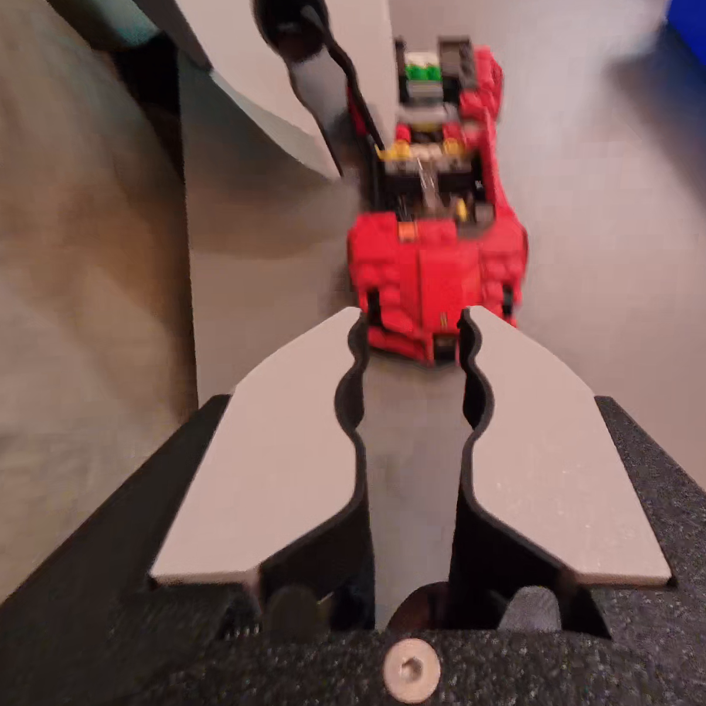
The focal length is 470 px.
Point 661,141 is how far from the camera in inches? 8.4 inches
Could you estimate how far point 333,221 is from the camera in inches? 8.7 inches
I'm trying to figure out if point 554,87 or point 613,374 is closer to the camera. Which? point 613,374
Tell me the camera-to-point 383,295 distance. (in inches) 7.2 inches
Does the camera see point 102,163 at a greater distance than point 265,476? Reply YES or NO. YES
